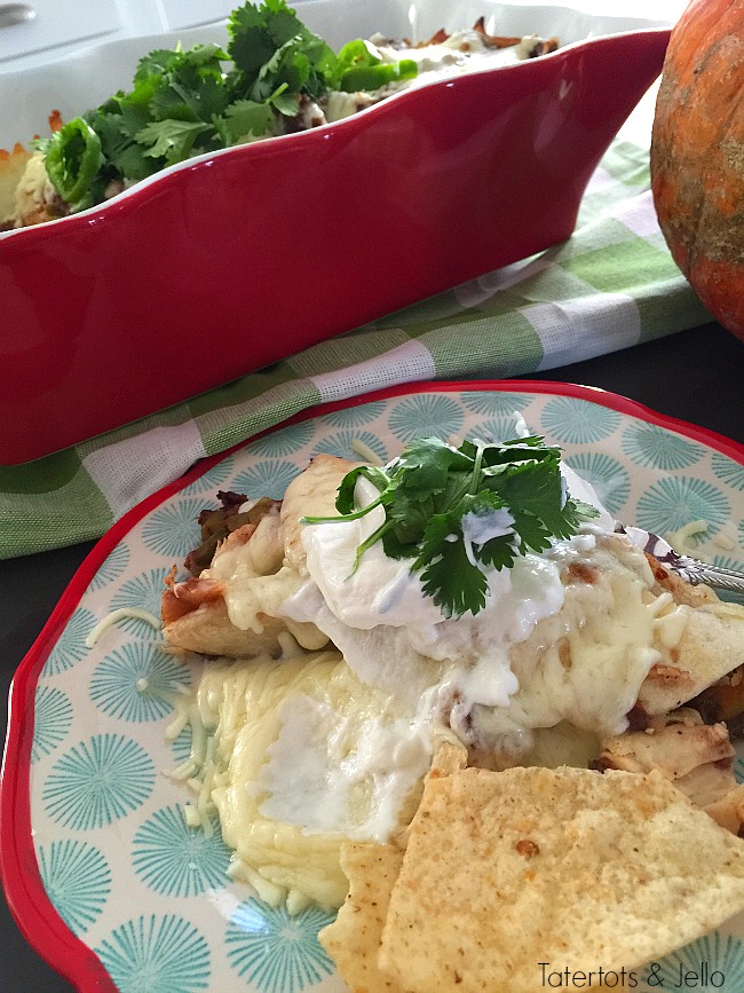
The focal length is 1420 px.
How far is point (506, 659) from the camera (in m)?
0.43
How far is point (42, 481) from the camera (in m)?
0.58
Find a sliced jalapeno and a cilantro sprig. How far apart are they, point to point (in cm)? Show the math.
Sliced jalapeno: at (73, 159), depth ≈ 56.4 cm
Cilantro sprig: at (465, 511), depth ≈ 43.6 cm
Offset across the image ≈ 20.1 cm
Depth offset = 56.4 - 43.6 = 12.8 cm
Straight-line distance = sqrt(offset across the image^2 + depth offset^2) = sqrt(20.1^2 + 12.8^2) = 23.8 cm
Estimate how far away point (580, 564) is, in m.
0.45
